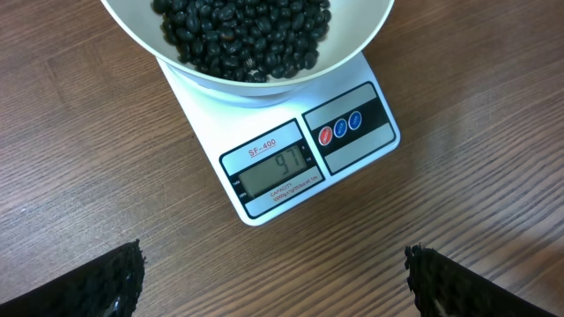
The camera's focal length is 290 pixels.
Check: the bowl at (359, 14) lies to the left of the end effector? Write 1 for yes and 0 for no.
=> 0
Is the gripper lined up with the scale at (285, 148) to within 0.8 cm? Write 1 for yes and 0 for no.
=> 0
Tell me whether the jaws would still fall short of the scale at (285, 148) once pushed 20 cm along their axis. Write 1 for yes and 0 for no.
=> 0
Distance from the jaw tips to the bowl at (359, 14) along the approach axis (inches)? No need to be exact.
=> 5 in.
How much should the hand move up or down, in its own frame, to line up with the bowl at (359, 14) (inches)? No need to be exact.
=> Up 3 in.
